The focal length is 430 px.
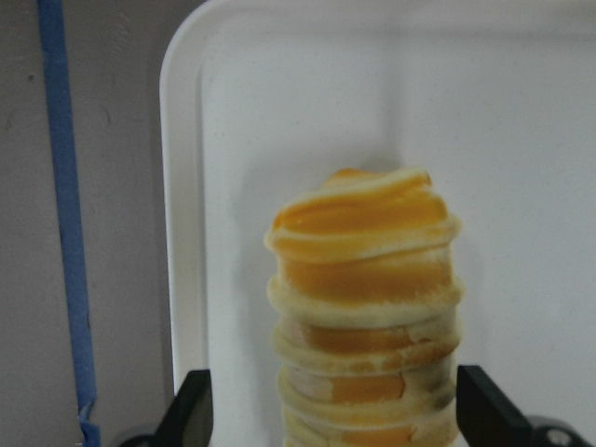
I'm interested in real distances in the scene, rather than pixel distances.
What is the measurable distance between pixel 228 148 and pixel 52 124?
73 mm

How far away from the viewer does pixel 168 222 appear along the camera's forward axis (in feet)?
0.57

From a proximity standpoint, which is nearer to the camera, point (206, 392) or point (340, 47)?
point (206, 392)

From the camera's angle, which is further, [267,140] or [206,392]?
[267,140]

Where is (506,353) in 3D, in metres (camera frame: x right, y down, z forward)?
(0.083, 0.053, 0.175)

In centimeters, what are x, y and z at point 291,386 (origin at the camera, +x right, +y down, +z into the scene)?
(-0.3, 5.6, 14.9)

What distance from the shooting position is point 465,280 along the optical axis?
0.556 ft

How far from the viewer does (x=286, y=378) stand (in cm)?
15.2

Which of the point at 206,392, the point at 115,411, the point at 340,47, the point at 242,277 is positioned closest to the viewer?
the point at 206,392

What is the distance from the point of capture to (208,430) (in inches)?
5.18

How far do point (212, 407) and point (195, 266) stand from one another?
5.9 cm

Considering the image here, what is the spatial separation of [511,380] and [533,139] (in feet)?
0.32

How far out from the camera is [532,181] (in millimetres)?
157

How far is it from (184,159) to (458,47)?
10.7 cm

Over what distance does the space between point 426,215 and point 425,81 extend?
5.1 cm

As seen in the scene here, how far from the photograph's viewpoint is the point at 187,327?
185 millimetres

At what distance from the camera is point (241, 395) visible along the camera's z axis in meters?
0.19

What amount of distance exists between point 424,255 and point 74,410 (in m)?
0.18

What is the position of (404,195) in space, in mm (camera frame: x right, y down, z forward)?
(32, -9, 133)

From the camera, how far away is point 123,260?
7.25 inches

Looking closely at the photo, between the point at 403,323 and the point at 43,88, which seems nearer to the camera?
the point at 403,323

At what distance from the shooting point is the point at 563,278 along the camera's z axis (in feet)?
0.54

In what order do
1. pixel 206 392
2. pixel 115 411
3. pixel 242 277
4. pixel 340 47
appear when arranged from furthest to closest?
pixel 115 411 > pixel 242 277 > pixel 340 47 > pixel 206 392
